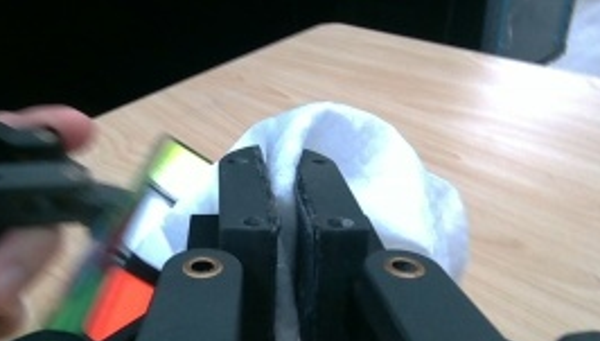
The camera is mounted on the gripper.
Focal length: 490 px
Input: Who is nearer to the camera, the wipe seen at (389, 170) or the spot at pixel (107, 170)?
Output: the wipe seen at (389, 170)
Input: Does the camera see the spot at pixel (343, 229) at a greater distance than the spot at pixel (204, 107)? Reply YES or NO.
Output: NO
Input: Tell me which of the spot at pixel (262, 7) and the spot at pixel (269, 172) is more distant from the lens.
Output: the spot at pixel (262, 7)
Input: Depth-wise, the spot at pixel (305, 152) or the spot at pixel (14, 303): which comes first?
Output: the spot at pixel (305, 152)
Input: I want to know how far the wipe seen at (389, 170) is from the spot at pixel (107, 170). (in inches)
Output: about 13.2 inches
